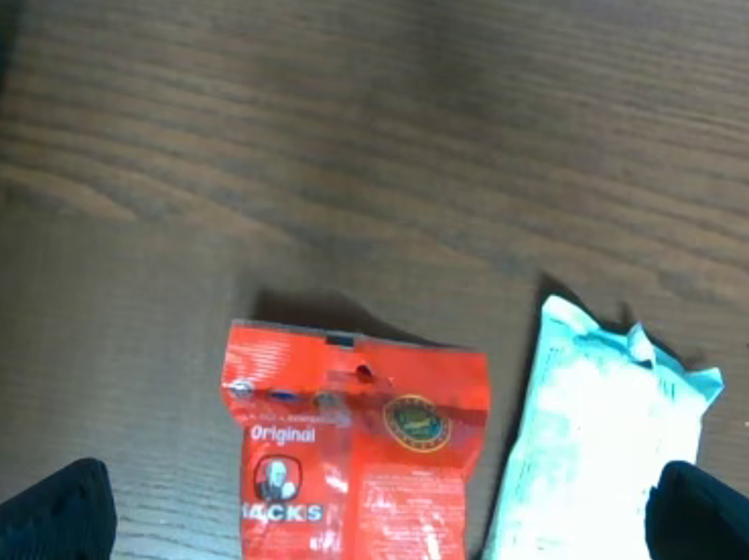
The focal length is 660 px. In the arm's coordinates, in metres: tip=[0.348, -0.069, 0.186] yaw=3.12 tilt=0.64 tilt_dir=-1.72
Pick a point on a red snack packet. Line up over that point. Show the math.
Red snack packet: at (360, 408)
Going straight down, the gripper lands at: (332, 426)
Error right in the image ≈ 0.011 m
Error up in the image ≈ 0.006 m
Image right, in the arm's axes = (cos(yaw), sin(yaw)) = (cos(3.12), sin(3.12)) = (-1.000, 0.022)
Image up, in the arm's axes = (-sin(yaw), cos(yaw)) = (-0.022, -1.000)
Move = error right × image right + error up × image up = 0.011 × (-1.000, 0.022) + 0.006 × (-0.022, -1.000) = (-0.011, -0.006) m
Goal = tip + move = (0.348, -0.069) + (-0.011, -0.006) = (0.337, -0.075) m
Length of the move = √((-0.011)² + (-0.006)²) = 0.013 m
Already lined up (within 0.02 m)? 0.013 < 0.02, so yes
